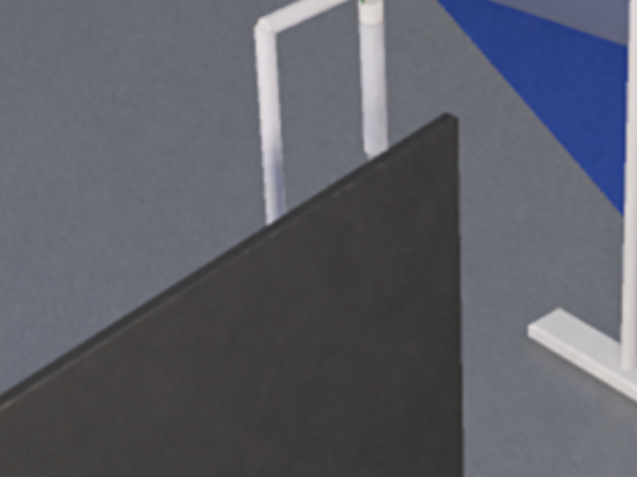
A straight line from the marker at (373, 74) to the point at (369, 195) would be 0.28 m long.
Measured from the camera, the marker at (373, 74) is 1.46 m away.
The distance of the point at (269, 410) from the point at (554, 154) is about 0.85 m.
